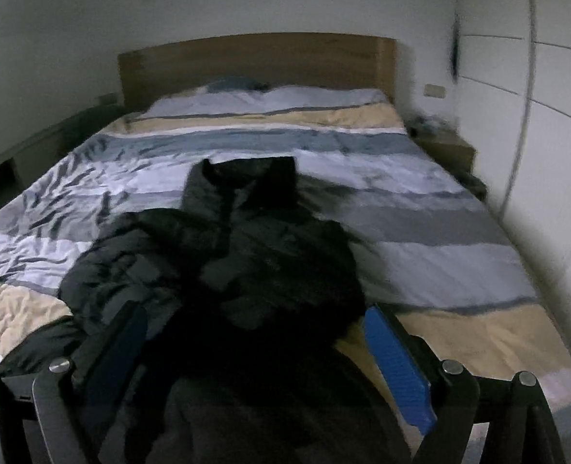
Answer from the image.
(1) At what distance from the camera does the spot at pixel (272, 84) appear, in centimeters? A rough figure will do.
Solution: 174 cm
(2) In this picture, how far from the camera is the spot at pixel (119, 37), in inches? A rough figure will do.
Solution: 60 in
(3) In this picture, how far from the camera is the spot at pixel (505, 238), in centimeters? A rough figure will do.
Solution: 64 cm
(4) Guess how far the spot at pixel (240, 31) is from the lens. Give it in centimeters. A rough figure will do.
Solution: 159 cm
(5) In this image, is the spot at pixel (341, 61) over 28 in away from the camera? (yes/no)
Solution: Yes
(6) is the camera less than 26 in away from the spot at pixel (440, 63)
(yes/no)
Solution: No
